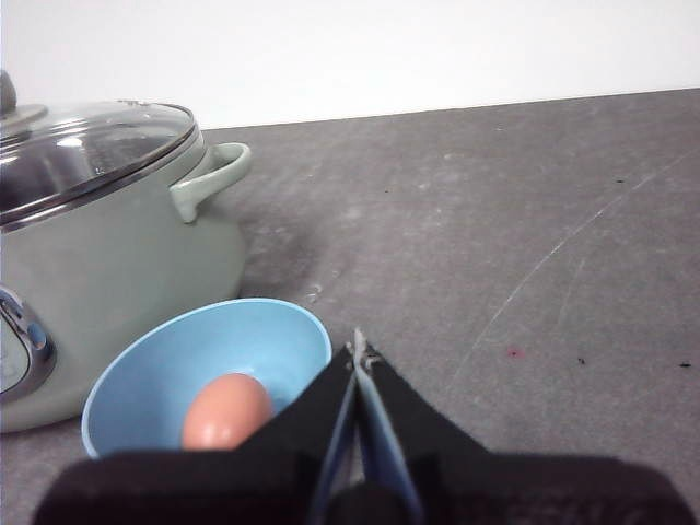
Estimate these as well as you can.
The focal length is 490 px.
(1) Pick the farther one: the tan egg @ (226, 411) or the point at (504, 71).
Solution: The point at (504, 71).
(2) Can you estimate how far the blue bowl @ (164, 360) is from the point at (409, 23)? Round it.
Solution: Just about 61 cm.
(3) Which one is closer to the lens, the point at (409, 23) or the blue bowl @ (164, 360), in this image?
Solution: The blue bowl @ (164, 360), I think.
